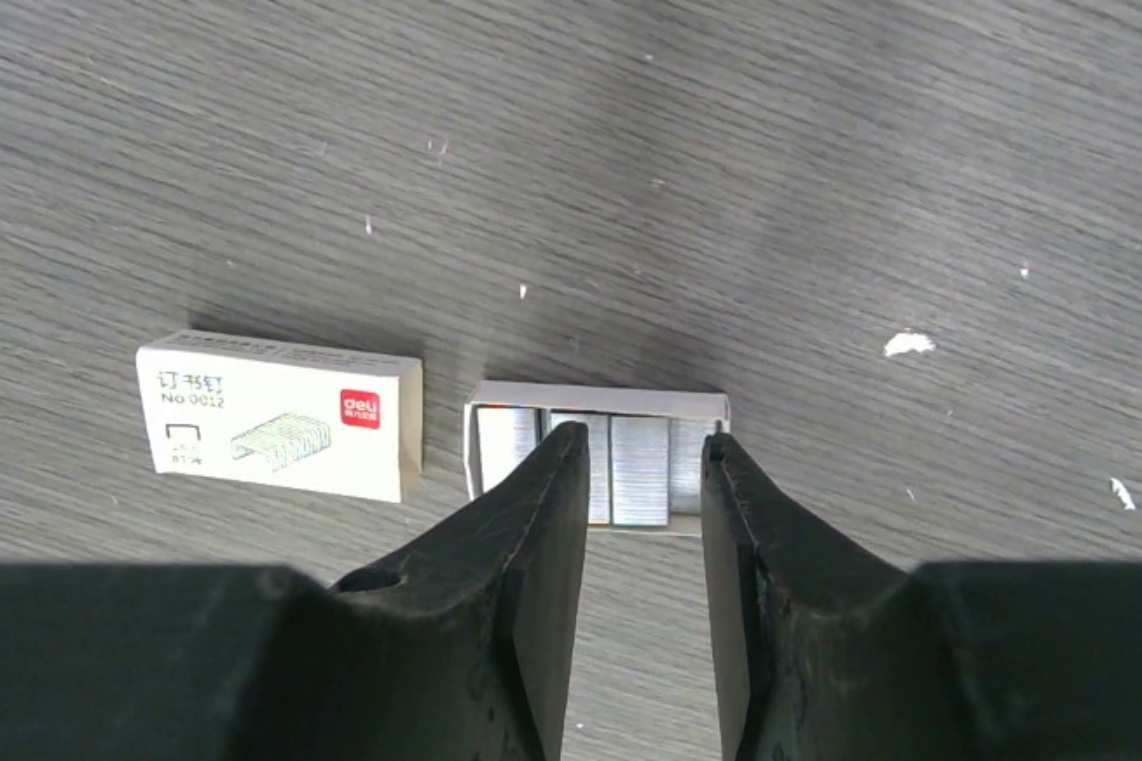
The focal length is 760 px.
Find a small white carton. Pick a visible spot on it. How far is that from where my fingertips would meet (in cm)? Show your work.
Where the fingertips would meet: at (641, 446), depth ~ 14.9 cm
Small white carton: at (275, 414), depth ~ 15.8 cm
Forward = object depth - fingertip depth = 15.8 - 14.9 = 0.9 cm
Right of the fingertips ~ -7.7 cm
Down from the fingertips ~ -0.5 cm
Total distance = sqrt(forward**2 + right**2 + down**2) = sqrt(0.9**2 + (-7.7)**2 + (-0.5)**2) = 7.8 cm
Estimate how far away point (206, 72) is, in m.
0.148
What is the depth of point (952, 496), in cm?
17.5
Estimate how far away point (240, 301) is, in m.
0.166
